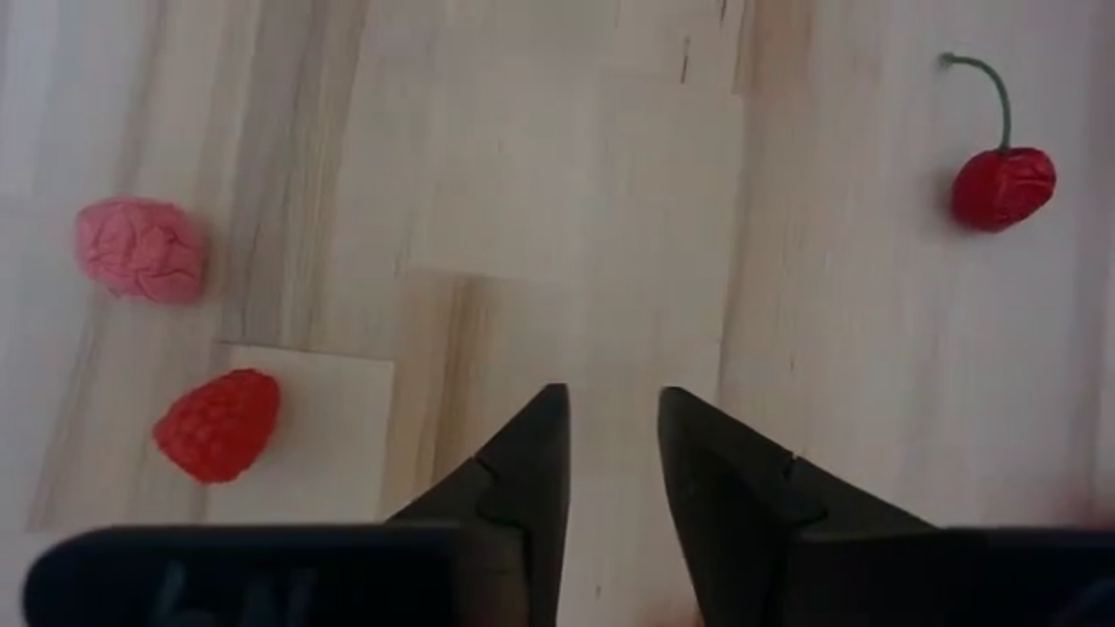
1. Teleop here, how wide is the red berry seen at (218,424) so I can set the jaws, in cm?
It measures about 2.8 cm.
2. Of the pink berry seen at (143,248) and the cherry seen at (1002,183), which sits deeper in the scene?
The cherry, by depth.
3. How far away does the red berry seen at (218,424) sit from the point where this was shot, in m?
Depth: 0.128 m.
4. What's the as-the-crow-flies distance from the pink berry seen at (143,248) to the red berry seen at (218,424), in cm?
Best guess: 4.3 cm.
